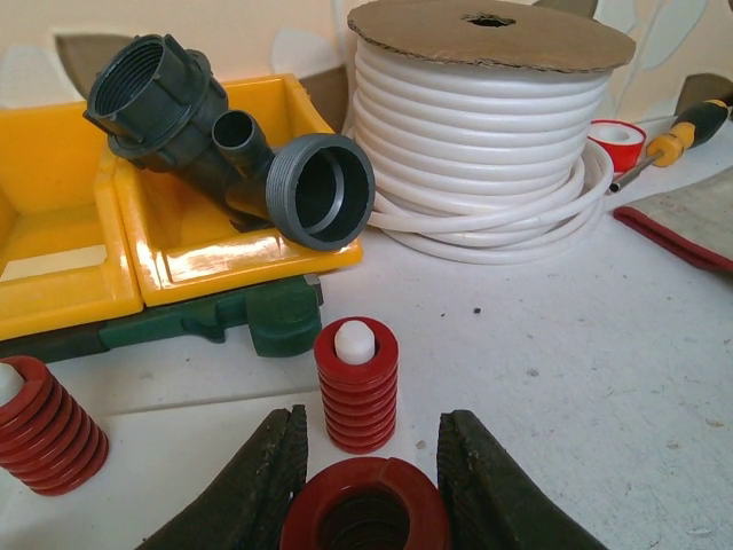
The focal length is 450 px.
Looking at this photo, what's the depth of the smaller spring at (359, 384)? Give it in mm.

148

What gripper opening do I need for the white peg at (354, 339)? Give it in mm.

13

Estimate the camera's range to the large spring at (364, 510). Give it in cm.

8.4

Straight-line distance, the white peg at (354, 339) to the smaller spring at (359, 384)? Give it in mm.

15

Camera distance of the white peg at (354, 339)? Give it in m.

0.149

